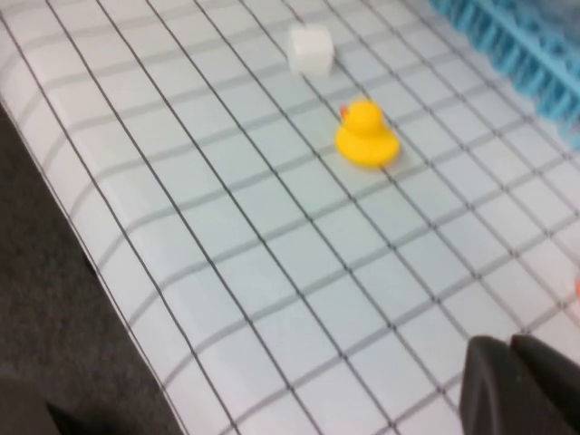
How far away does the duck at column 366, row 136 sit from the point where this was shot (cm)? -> 40.9 centimeters
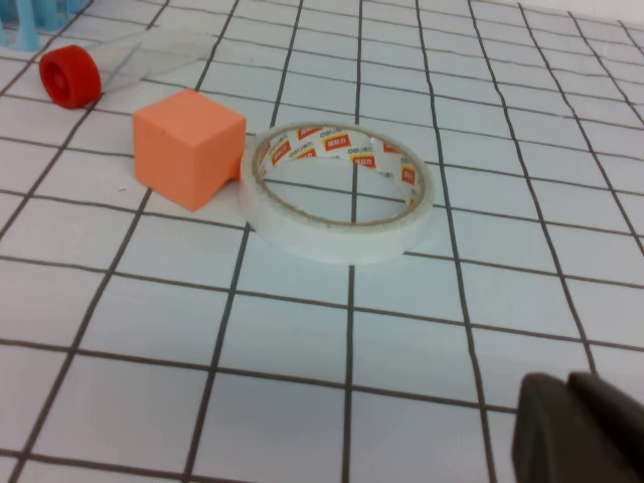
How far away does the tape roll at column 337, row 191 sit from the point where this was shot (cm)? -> 30.2 centimeters
